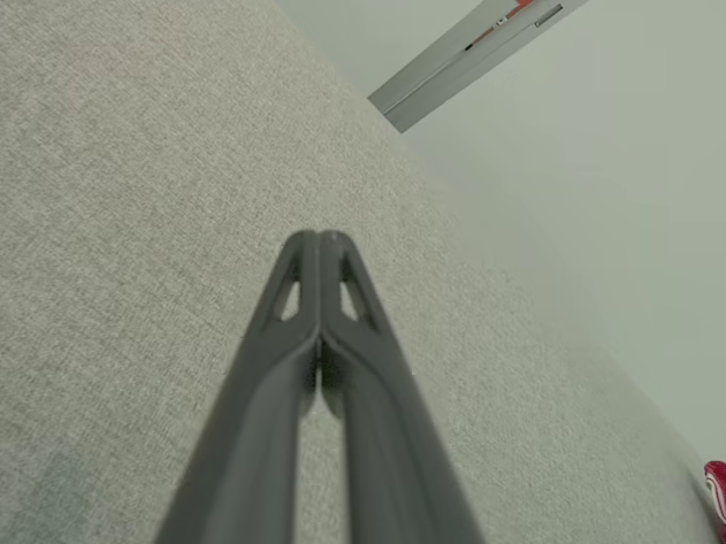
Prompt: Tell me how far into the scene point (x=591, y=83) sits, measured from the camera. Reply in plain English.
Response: Depth: 708 mm.

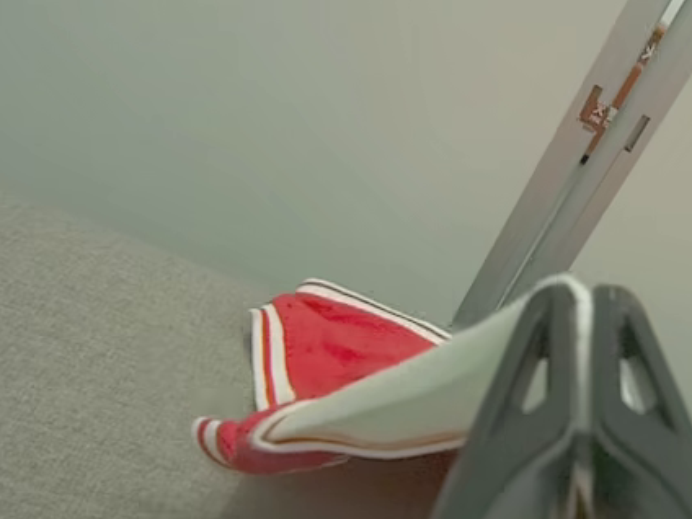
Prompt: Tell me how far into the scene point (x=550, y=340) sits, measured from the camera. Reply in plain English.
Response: Depth: 89 mm.

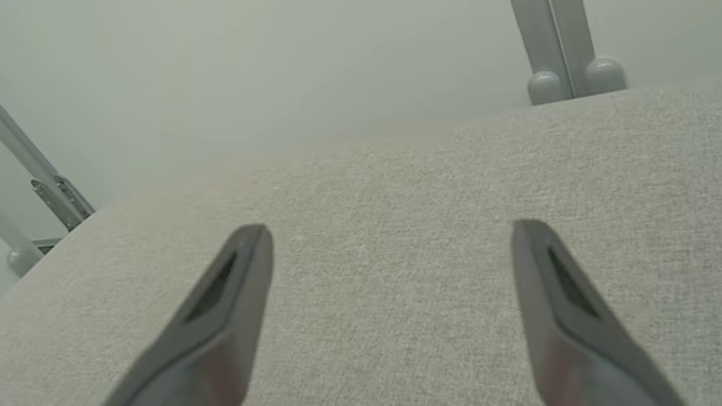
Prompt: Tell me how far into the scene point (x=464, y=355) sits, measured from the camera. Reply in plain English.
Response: Depth: 251 mm.

